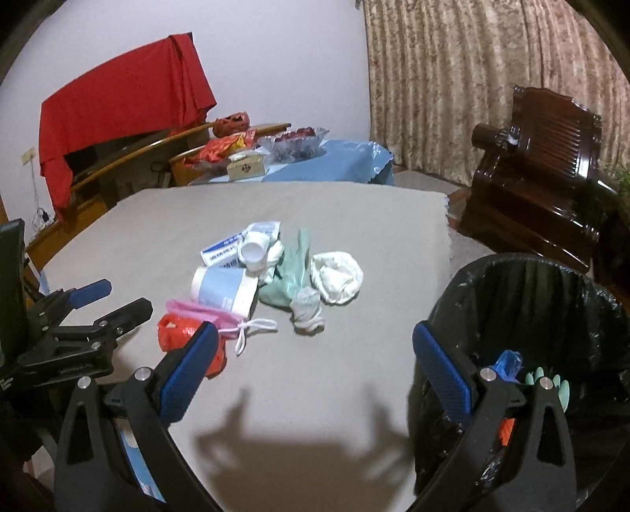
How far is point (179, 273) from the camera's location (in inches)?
13.58

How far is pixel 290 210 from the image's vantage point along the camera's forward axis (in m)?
0.466

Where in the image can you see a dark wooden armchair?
(543,177)

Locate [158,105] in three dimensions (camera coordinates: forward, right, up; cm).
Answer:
(98.3, -93.3, 90.4)

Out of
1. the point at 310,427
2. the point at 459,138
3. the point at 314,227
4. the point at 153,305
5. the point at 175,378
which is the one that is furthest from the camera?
the point at 459,138

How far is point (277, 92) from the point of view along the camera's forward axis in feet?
5.345

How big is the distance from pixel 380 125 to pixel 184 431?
2.694 m

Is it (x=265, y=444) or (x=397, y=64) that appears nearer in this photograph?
(x=265, y=444)

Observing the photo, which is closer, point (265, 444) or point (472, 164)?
point (265, 444)

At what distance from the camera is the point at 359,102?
209.7 centimetres

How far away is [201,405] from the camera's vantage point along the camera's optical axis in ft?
0.575

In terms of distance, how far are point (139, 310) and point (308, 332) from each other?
161 mm

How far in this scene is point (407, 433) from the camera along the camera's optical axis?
14.2cm

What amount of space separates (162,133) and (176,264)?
1.286 m

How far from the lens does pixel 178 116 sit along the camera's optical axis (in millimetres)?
1042

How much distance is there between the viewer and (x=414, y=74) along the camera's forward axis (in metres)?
1.579

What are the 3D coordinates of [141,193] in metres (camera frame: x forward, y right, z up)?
(0.874, -0.809, 0.303)

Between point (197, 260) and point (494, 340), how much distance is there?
475 mm

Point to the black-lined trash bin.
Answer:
(532, 315)
